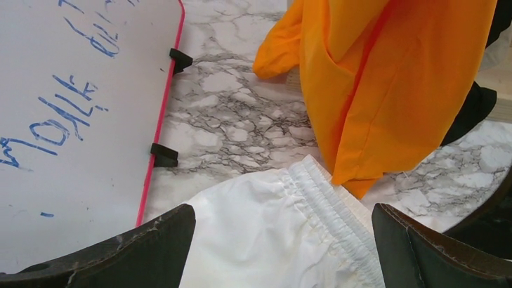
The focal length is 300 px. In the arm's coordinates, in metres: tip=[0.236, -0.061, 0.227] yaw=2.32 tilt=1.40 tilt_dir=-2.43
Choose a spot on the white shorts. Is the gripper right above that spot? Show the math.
White shorts: at (281, 279)
Going straight down, the gripper lands at: (253, 280)
Offset right in the image ~ 0.024 m
Offset up in the image ~ -0.002 m
Image right, in the arm's axes = (cos(yaw), sin(yaw)) = (cos(2.32), sin(2.32)) = (-0.681, 0.732)
Image up, in the arm's axes = (-sin(yaw), cos(yaw)) = (-0.732, -0.681)
Move = offset right * image right + offset up * image up = 0.024 * (-0.681, 0.732) + (-0.002) * (-0.732, -0.681) = (-0.015, 0.019) m
New position = tip + move = (0.236, -0.061) + (-0.015, 0.019) = (0.221, -0.042) m
Length of the move = sqrt((-0.015)**2 + 0.019**2) = 0.024 m
Lined up (within 0.02 m)? 0.024 >= 0.02, so no
